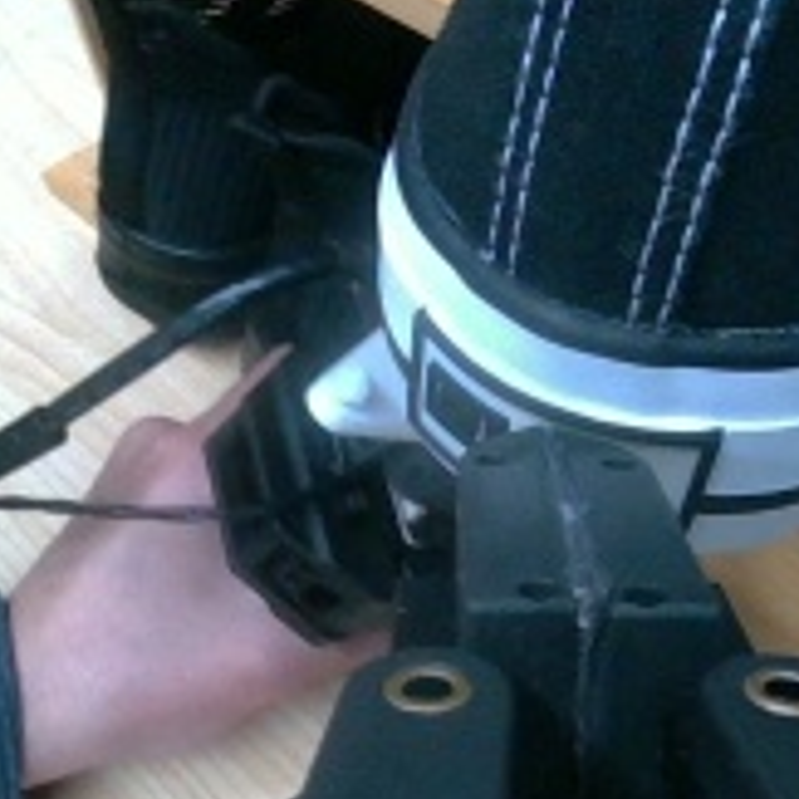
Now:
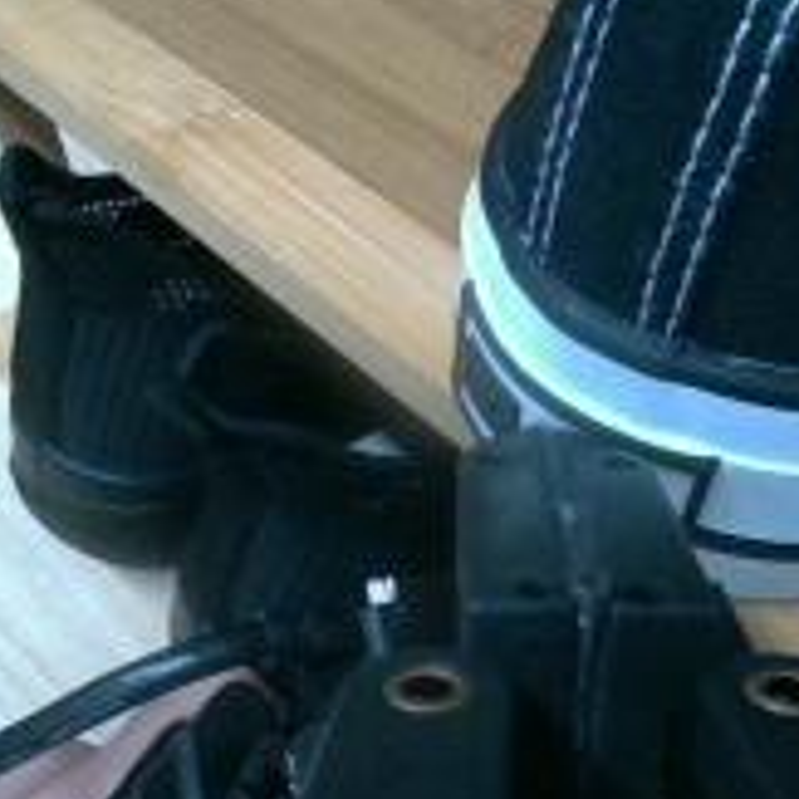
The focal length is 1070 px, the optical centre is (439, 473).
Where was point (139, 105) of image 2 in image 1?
out of view
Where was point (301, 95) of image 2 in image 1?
out of view
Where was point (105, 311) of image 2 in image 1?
[181, 98]
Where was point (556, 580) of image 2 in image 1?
on the gripper
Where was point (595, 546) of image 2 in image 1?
on the gripper
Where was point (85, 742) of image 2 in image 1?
[194, 412]
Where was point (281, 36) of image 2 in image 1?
out of view
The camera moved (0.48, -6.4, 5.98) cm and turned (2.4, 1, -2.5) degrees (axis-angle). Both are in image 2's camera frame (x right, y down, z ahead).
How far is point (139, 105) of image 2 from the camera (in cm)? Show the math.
Same point in image 1: out of view, so can't triangulate
Estimated depth ≈ 17.3 cm
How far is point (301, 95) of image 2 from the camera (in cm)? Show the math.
Same point in image 1: out of view, so can't triangulate
Estimated depth ≈ 18.0 cm
